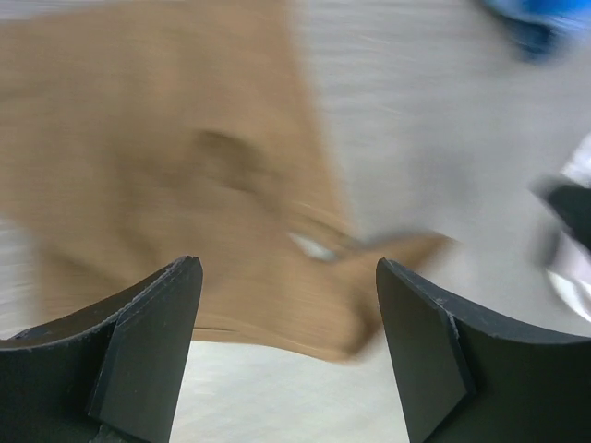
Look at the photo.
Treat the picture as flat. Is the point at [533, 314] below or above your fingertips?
below
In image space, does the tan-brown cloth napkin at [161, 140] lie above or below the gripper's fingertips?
above
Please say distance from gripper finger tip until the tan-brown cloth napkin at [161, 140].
approx. 0.163 m
